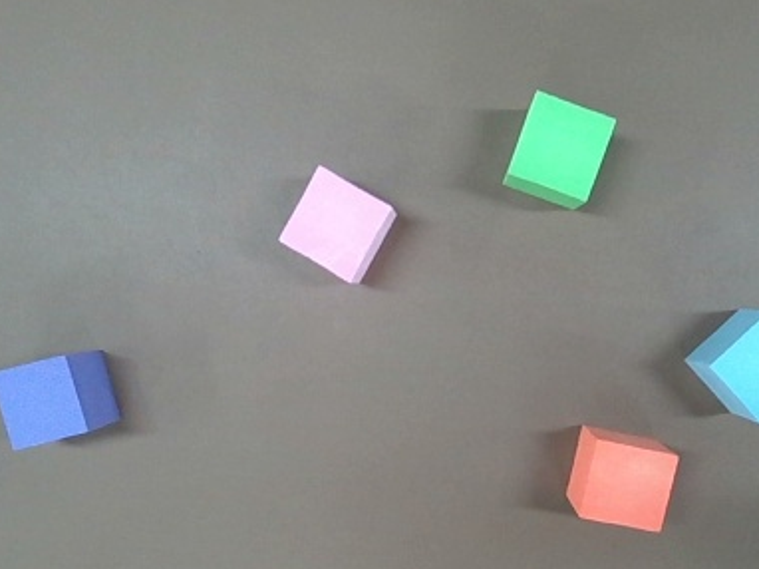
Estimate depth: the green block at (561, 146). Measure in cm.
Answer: 54 centimeters.
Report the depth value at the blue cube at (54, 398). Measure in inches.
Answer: 22 inches.
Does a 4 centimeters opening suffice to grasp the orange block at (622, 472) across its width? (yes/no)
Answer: No.
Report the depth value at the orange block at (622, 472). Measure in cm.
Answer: 57 centimeters.
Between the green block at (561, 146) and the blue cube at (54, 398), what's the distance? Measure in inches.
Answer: 16 inches.
